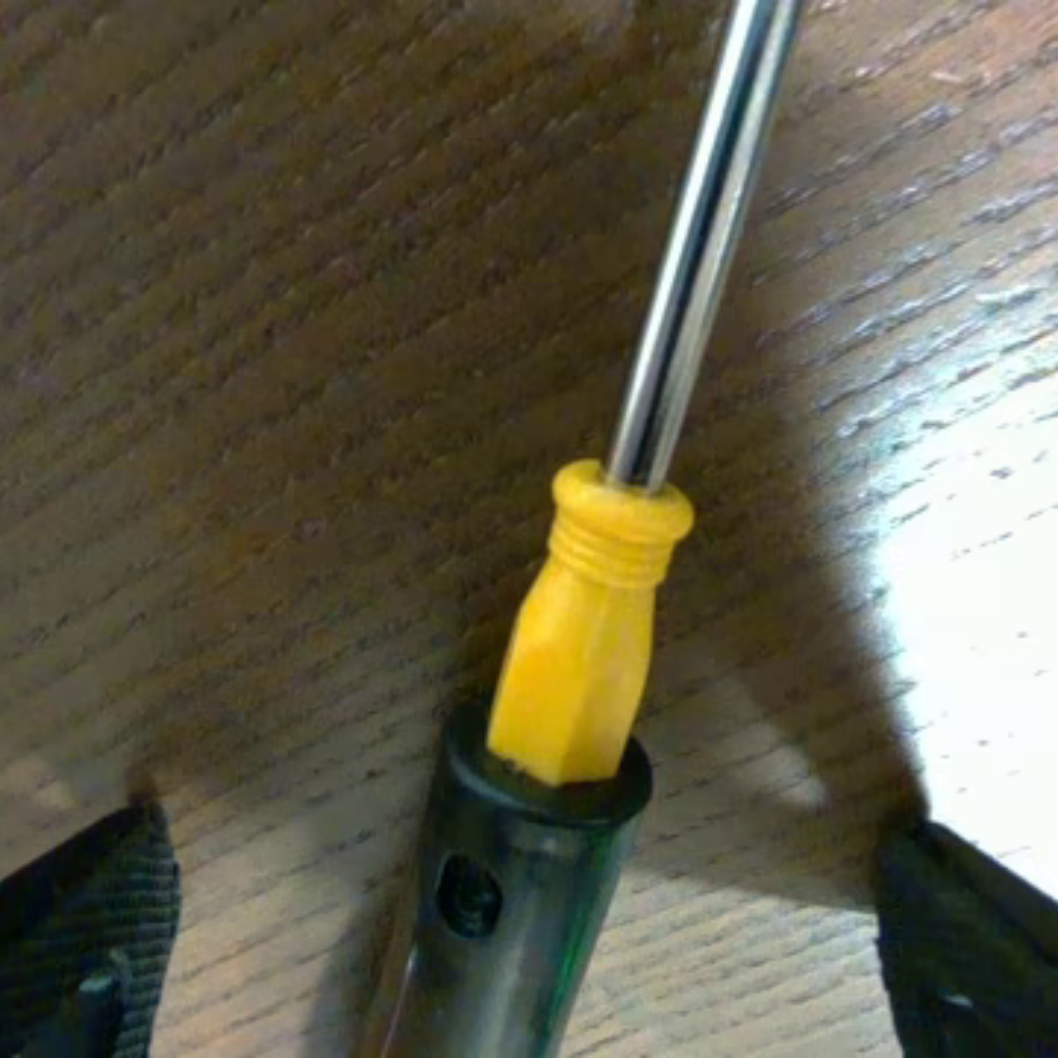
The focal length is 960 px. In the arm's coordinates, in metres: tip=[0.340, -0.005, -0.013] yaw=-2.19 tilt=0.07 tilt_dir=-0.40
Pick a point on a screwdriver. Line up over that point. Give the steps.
Screwdriver: at (542, 765)
Where the gripper would land: (523, 869)
Gap right in the image ≈ 0.002 m
Gap up in the image ≈ 0.022 m
Image right, in the arm's axes = (cos(yaw), sin(yaw)) = (cos(-2.19), sin(-2.19)) = (-0.580, -0.814)
Image up, in the arm's axes = (-sin(yaw), cos(yaw)) = (0.814, -0.580)
Move = gap right * image right + gap up * image up = 0.002 * (-0.580, -0.814) + 0.022 * (0.814, -0.580) = (0.017, -0.014) m
Goal = tip + move = (0.340, -0.005) + (0.017, -0.014) = (0.357, -0.019) m
Length of the move = sqrt(0.017^2 + (-0.014)^2) = 0.022 m
Lined up to begin with (within 0.02 m)? 0.022 >= 0.02, so no
